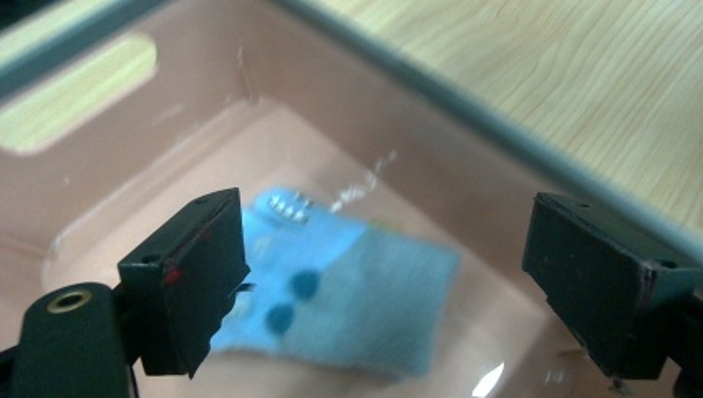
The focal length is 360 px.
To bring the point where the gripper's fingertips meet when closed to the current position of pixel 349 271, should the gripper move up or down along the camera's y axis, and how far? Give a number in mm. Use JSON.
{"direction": "down", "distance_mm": 24}

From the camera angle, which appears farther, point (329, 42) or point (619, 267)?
point (329, 42)

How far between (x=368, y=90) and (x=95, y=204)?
175 mm

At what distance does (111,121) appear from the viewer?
19.1 centimetres

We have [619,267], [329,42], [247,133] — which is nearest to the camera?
[619,267]

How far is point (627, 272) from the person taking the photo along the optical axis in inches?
2.58

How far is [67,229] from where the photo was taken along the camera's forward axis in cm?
20.5

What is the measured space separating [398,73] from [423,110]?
17 millimetres

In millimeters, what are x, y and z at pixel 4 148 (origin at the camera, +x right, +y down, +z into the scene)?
(-160, -23, 165)

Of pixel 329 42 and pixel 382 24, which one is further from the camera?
pixel 382 24

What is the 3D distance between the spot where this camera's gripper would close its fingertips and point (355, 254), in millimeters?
55

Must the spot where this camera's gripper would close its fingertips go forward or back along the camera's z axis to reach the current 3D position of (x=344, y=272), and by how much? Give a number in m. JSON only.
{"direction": "forward", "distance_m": 0.047}

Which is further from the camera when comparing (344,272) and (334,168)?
(334,168)

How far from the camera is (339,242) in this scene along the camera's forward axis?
0.17 metres

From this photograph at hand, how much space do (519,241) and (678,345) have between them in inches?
3.68

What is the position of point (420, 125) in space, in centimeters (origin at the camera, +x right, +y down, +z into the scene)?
(2.9, -3.1, 15.1)

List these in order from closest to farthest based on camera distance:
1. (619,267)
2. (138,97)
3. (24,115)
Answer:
1. (619,267)
2. (138,97)
3. (24,115)

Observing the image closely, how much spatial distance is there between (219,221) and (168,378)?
5.16 inches

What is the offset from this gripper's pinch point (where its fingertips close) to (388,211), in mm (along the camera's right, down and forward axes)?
(11, -1, 90)

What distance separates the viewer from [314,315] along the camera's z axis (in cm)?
15.3

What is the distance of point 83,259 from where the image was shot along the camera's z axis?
0.20 metres

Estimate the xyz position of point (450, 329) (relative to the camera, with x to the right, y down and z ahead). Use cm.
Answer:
(4.8, 6.3, 17.4)

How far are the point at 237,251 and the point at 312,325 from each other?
72 millimetres

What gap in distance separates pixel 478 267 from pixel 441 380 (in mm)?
58

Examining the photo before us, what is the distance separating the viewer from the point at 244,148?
0.748 feet

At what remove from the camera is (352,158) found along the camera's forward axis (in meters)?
0.22

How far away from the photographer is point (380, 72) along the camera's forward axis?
5.79 inches
